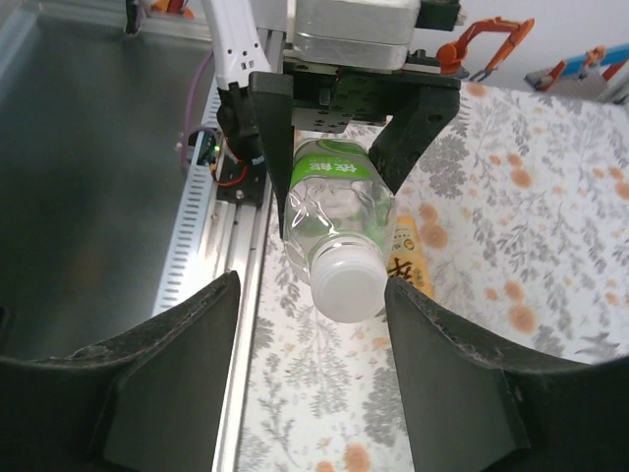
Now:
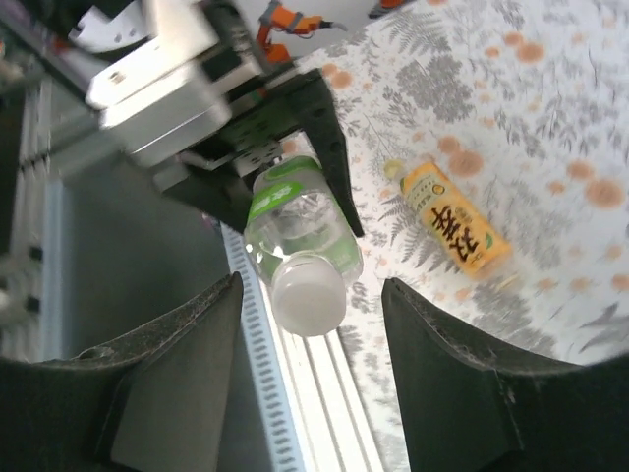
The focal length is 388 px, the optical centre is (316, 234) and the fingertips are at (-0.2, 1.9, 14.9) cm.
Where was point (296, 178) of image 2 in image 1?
[359, 162]
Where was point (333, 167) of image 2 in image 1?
[398, 172]
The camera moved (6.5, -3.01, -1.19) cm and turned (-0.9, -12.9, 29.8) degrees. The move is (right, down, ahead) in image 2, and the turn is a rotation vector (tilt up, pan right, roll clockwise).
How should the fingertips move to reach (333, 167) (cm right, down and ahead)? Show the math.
Match in image 1: (398, 172)
Lens distortion: small
Corrected for the turn = (398, 172) rotated by (0.9, 12.9, -29.8) degrees = (444, 104)
Parallax in x = 444 − 333 = 111 px
Pixels from centre = 444 − 316 = 128 px
Depth = (focal length × move right − pixels from centre × move ahead) ÷ parallax = (388 × 6.5 − 128 × (-1.19)) ÷ 111 = (2522 − (-152.32)) ÷ 111 = 2674.32 ÷ 111 = 24.1 cm
Right of the camera = (x − centre x) × depth ÷ focal length = (333 − 316) × 24.1 ÷ 388 = 1.1 cm
Down from the camera = (y − centre y) × depth ÷ focal length = (167 − 234) × 24.1 ÷ 388 = -4.2 cm
Offset = (right, down, depth) − fingertips = (1.1, -4.2, 24.1) − (-0.2, 1.9, 14.9) = (1.3, -6.1, 9.2) cm
Is that point where the fingertips would close? no
